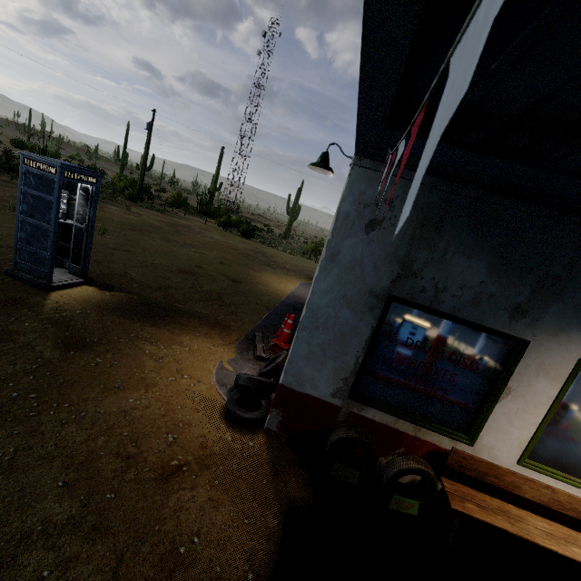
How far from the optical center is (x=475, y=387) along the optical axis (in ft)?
12.4

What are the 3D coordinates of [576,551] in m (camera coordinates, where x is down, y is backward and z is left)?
(3.00, -3.34, -3.28)

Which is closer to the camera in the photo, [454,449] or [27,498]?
[27,498]

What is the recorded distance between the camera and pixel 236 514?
3.10 meters

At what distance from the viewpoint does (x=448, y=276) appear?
3.56 m

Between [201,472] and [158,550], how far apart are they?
84 centimetres

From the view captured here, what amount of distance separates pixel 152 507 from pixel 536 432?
14.9 ft

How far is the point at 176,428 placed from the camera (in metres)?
3.89

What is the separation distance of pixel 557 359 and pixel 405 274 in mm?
2052

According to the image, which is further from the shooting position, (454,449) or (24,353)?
(24,353)

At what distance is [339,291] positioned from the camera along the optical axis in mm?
3854

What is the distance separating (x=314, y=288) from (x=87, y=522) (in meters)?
3.29

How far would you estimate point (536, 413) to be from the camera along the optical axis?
143 inches

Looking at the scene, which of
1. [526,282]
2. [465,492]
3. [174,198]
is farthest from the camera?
[174,198]

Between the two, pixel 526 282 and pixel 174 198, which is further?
pixel 174 198

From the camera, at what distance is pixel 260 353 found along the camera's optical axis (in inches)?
248

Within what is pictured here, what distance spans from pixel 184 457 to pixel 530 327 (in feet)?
14.6

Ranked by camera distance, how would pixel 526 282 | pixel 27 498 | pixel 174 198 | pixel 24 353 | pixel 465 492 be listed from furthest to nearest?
pixel 174 198 > pixel 24 353 > pixel 465 492 > pixel 526 282 > pixel 27 498

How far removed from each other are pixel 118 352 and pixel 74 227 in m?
3.83

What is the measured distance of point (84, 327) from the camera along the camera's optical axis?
5.50m

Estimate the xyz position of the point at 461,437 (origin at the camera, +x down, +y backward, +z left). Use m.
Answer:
(1.96, -3.89, -2.29)

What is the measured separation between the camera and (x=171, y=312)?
7.21 metres

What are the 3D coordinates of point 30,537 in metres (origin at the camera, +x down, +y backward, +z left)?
(2.03, -2.39, 2.14)
